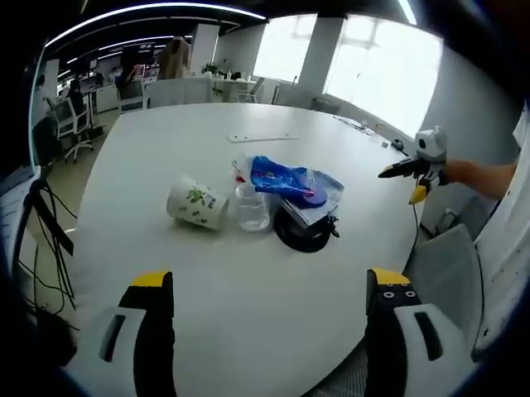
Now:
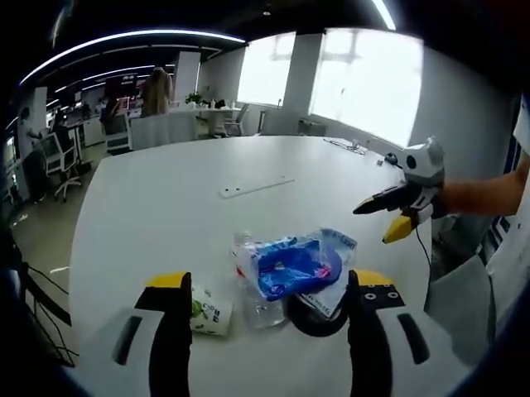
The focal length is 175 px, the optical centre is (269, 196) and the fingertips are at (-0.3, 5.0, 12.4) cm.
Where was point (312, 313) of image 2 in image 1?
[294, 224]
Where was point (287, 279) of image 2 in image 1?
[275, 183]
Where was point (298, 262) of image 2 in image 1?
[287, 179]
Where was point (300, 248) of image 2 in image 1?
[289, 169]
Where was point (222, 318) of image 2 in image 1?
[216, 206]
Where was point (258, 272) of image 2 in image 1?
[251, 170]
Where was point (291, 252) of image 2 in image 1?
[282, 169]
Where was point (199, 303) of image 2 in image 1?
[200, 192]
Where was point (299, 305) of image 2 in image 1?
[284, 218]
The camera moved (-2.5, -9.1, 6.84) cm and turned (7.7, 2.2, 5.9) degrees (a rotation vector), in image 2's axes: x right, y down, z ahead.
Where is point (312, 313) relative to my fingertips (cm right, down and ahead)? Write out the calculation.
In image 1: (294, 224)
Lens distortion: too large to triangulate
Depth by eye ~ 21.4 cm
Right of the camera ~ 6.5 cm
Down from the camera ~ 17.7 cm
Offset = (right, down, depth) - fingertips = (6.5, 17.7, 21.4) - (-0.3, 5.0, 12.4) = (6.8, 12.7, 9.0) cm
Would closing now pinch that exact spot? no
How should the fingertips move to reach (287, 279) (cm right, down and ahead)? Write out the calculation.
In image 1: (275, 183)
Lens distortion: too large to triangulate
Depth by eye ~ 20.7 cm
Right of the camera ~ 2.3 cm
Down from the camera ~ 10.6 cm
Offset = (right, down, depth) - fingertips = (2.3, 10.6, 20.7) - (-0.3, 5.0, 12.4) = (2.6, 5.6, 8.3) cm
Would closing now pinch that exact spot? no
